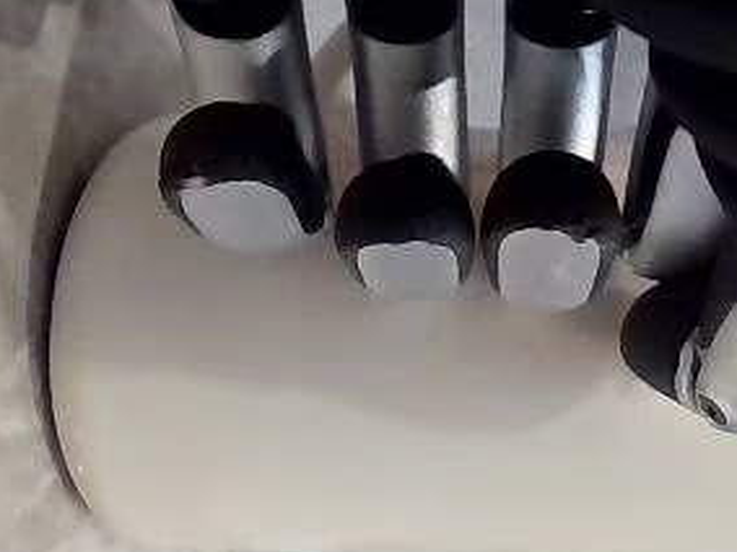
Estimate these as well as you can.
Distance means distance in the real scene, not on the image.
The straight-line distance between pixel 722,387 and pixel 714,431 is 2.8 centimeters.
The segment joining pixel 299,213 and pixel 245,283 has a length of 2.1 centimeters.
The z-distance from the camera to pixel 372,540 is 12.7 centimeters.
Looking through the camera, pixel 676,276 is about 10.3 centimeters away.
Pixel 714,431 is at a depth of 11.2 centimeters.
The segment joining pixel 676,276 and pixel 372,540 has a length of 6.5 centimeters.
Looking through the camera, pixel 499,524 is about 12.0 centimeters away.
